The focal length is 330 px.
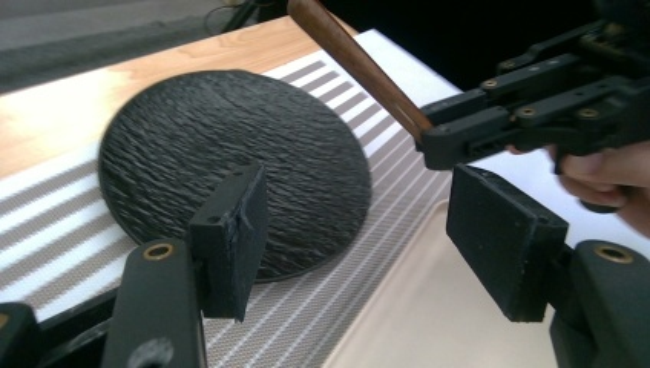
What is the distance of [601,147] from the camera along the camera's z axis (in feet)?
0.471

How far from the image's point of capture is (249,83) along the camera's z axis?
1.054 feet

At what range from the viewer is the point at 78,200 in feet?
0.747

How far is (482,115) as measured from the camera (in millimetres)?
158

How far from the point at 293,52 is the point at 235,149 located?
0.224m

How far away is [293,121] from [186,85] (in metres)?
0.100

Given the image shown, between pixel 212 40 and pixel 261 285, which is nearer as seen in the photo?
pixel 261 285

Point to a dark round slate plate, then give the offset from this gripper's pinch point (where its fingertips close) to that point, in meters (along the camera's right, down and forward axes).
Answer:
(229, 129), offset (-0.094, -0.050, 0.180)

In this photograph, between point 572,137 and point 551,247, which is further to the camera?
point 572,137

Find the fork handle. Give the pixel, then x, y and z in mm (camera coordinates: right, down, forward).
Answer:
[351, 57], at (11, -52, 136)

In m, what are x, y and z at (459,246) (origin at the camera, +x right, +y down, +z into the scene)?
(0.041, 0.019, 0.101)

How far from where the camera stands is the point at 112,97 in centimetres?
31.6

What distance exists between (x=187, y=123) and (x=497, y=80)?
231 mm

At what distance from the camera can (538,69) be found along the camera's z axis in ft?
0.569

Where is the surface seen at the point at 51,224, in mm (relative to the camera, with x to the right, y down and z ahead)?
(-177, 26, 214)

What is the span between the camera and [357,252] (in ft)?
0.891

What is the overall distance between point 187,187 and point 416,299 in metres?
0.194

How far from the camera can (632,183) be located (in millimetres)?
167

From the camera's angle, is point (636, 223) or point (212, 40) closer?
point (636, 223)
